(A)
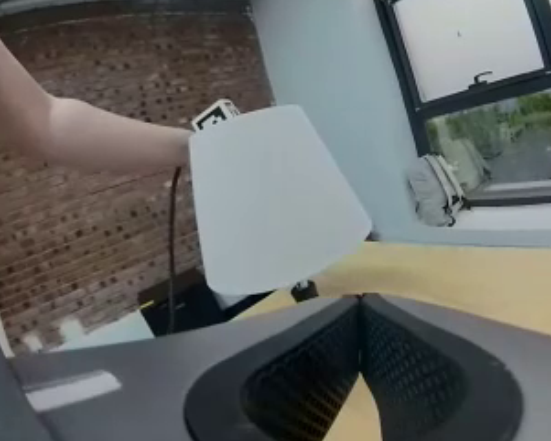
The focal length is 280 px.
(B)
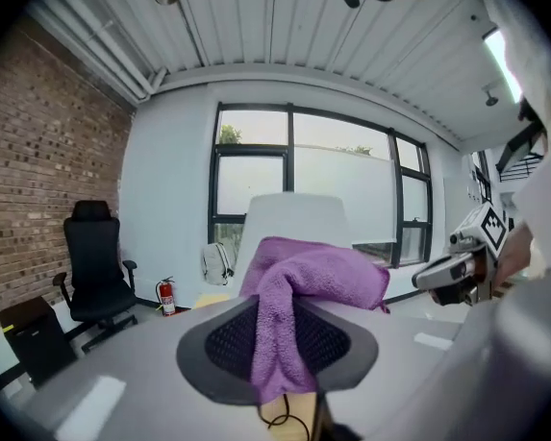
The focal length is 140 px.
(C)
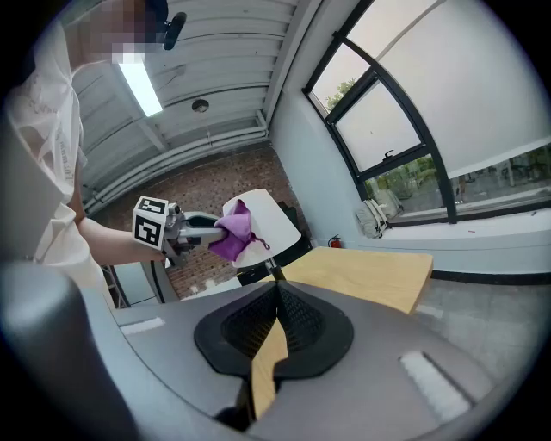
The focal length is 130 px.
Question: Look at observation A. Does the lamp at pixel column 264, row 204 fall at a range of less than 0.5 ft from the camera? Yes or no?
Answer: No

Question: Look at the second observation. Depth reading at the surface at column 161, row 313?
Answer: 3.9 ft, roughly.

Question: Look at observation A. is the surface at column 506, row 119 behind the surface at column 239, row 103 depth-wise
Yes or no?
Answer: No

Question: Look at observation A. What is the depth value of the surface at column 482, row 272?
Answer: Somewhere near 1.4 ft.

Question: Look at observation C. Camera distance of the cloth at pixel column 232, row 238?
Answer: 0.9 ft or so.

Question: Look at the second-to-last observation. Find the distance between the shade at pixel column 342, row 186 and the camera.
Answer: Roughly 5.8 ft.

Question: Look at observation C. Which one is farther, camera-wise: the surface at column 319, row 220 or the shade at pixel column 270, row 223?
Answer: The surface at column 319, row 220, it's more distant.

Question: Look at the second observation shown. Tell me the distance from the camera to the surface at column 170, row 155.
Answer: Approximately 4.2 ft.

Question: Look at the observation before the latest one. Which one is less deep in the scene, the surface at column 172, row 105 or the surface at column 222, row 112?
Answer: That's the surface at column 172, row 105.

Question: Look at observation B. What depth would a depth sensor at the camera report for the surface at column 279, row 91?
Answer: I'd say 4.7 ft.

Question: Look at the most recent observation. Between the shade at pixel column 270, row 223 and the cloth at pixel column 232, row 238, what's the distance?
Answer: I get 0.3 ft.

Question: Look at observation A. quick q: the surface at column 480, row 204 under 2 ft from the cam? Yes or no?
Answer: No

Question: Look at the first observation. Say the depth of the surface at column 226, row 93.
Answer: The camera is 7.1 ft from the surface at column 226, row 93.

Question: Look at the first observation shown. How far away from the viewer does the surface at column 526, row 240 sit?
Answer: The depth is 3.2 ft.

